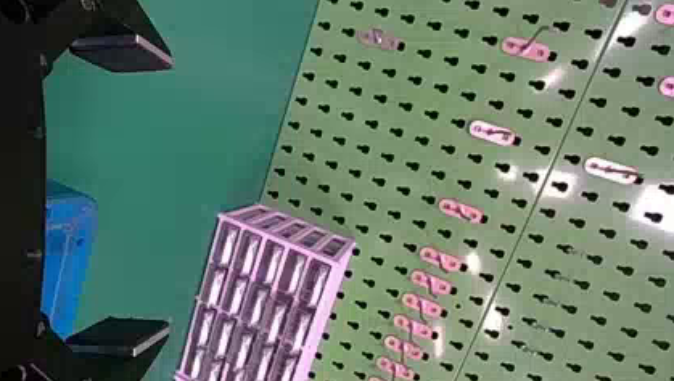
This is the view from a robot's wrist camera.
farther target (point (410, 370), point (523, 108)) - Point (410, 370)
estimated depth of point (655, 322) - 58.4 cm
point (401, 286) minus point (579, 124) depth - 10.1 cm
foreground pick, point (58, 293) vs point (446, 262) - Point (58, 293)
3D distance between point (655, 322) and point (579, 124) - 35.9 cm
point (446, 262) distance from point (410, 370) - 23.8 cm
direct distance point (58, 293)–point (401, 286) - 56.9 cm
